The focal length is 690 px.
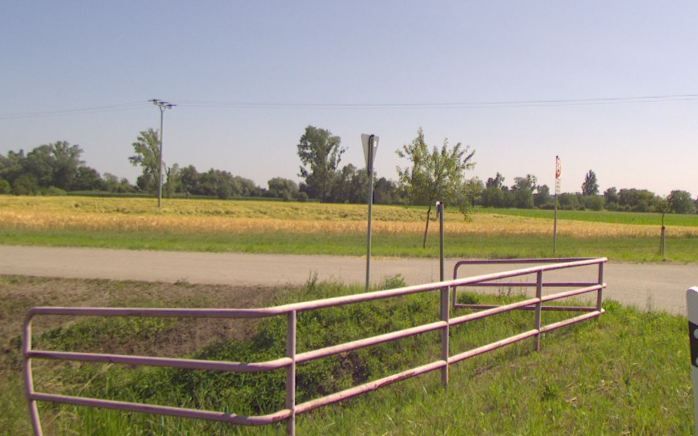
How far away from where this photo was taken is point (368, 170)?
38.2 ft

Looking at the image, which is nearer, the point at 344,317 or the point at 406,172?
the point at 344,317

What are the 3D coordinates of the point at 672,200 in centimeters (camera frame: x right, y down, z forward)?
(1336, -70, 2810)

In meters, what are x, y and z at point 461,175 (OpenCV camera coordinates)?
(4.28, -1.56, 26.12)

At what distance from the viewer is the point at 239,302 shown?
502 inches

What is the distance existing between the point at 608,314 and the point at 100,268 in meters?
11.6

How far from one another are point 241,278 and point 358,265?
353 centimetres

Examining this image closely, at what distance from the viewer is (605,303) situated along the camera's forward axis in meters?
10.2

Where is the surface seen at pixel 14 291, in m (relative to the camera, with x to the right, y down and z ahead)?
(-6.85, 1.45, 14.28)

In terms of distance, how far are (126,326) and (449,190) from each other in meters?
15.1

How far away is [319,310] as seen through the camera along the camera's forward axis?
1168cm

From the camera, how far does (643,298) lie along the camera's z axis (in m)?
11.6

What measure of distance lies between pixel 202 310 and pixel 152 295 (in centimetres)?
149

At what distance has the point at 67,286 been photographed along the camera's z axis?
14.3 m

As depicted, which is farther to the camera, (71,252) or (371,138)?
(71,252)

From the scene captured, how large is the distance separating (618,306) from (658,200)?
19.9 meters

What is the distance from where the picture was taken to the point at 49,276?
49.0 ft

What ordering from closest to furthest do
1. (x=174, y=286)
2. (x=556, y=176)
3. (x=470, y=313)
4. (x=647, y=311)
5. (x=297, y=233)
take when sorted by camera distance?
(x=647, y=311)
(x=470, y=313)
(x=174, y=286)
(x=556, y=176)
(x=297, y=233)

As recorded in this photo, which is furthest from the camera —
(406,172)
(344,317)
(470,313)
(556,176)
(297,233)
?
(297,233)

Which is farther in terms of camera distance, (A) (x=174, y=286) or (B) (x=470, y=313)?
(A) (x=174, y=286)

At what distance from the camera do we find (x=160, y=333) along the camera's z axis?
12.0 m

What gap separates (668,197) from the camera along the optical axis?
27926mm

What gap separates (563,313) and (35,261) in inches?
524
